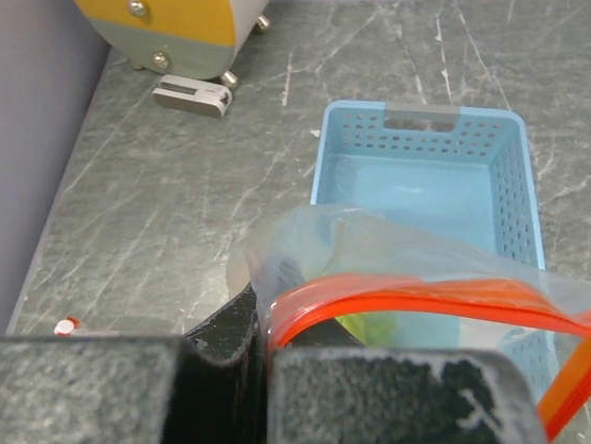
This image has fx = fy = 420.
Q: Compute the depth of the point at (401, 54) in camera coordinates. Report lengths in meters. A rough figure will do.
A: 0.60 meters
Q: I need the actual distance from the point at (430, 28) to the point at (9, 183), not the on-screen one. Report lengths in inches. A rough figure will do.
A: 24 inches
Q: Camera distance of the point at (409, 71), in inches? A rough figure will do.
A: 23 inches
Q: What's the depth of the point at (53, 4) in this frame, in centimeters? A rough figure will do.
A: 55 centimeters
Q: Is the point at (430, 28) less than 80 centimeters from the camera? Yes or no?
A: Yes
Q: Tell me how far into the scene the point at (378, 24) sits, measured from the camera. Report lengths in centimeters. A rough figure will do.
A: 63 centimeters
